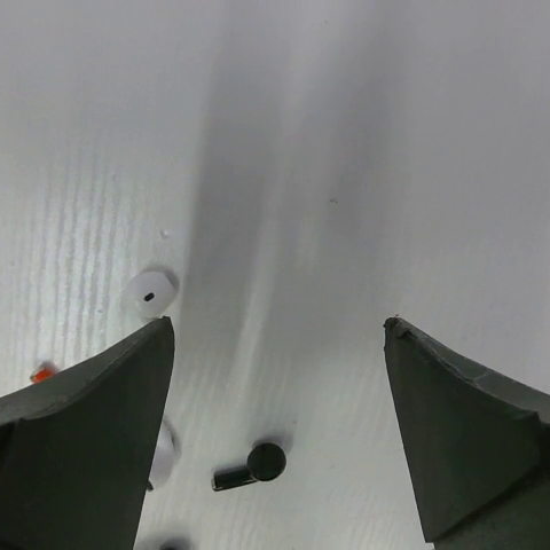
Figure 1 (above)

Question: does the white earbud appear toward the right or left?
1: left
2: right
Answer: 1

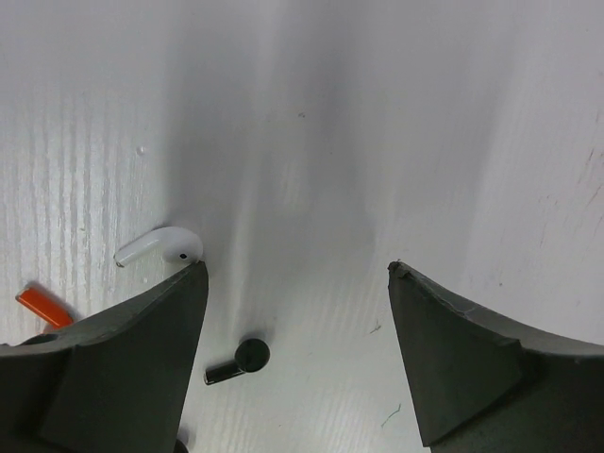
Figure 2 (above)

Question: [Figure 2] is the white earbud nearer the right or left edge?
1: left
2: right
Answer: 1

